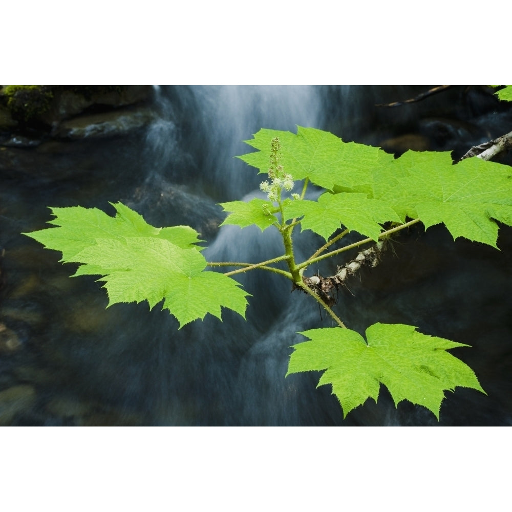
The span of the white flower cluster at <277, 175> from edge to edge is 0.05 meters.
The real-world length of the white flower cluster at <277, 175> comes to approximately 0.09 meters.
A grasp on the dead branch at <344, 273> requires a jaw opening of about 0.02 meters.
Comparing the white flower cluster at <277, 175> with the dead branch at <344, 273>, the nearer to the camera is the white flower cluster.
